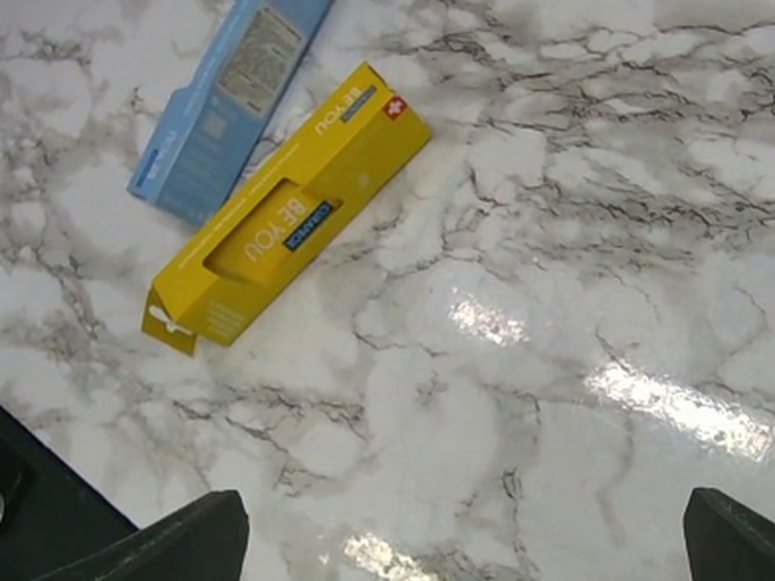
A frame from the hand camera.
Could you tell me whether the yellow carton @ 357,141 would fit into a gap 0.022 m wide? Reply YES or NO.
NO
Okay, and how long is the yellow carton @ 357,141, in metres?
0.175 m
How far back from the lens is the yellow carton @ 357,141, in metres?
0.373 m
